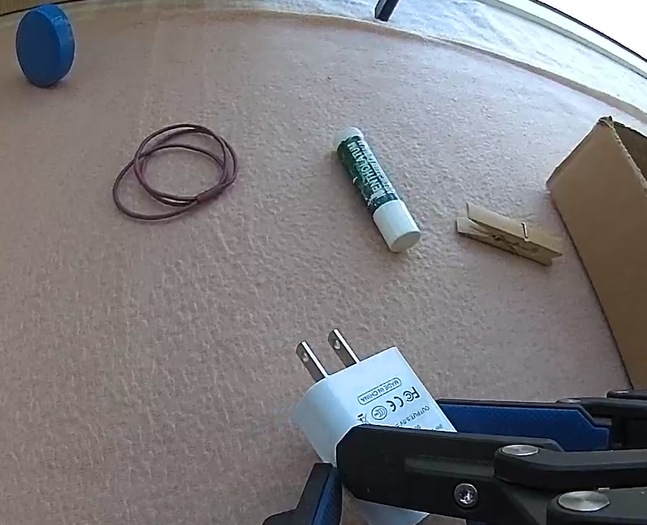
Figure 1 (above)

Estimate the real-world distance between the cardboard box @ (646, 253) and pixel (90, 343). approximately 9.9 inches
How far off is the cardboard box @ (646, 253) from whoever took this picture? approximately 7.4 inches
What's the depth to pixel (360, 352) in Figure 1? approximately 6.7 inches
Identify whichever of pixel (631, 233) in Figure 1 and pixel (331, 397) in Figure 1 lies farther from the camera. pixel (631, 233) in Figure 1
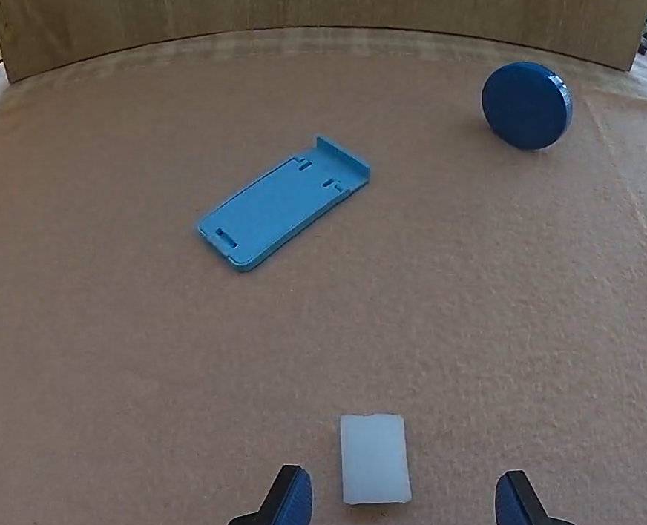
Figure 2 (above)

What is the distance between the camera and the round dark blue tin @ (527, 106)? approximately 8.4 inches
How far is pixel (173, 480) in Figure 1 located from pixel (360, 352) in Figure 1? approximately 3.3 inches
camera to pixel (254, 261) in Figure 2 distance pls approximately 7.4 inches
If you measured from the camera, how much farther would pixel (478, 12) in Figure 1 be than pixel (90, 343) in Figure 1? approximately 12.8 inches
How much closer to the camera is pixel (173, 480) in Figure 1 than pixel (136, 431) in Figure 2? 1.0 inches
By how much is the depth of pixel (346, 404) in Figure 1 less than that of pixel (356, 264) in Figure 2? 2.9 inches
